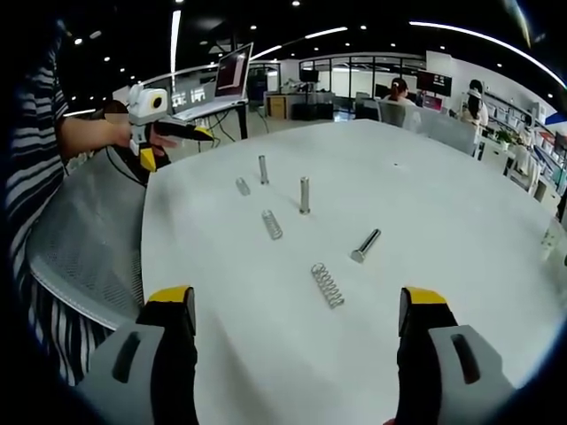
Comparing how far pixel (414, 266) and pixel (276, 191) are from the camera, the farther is pixel (276, 191).
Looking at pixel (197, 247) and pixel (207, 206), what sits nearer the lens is pixel (197, 247).
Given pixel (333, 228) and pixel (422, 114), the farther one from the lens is pixel (422, 114).
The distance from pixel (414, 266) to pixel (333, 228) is 12.4 centimeters.
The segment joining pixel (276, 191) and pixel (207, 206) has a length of 13.1 centimeters.
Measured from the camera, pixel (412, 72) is 334.2 centimeters away.
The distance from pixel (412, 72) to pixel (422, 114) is 502.0 centimeters.
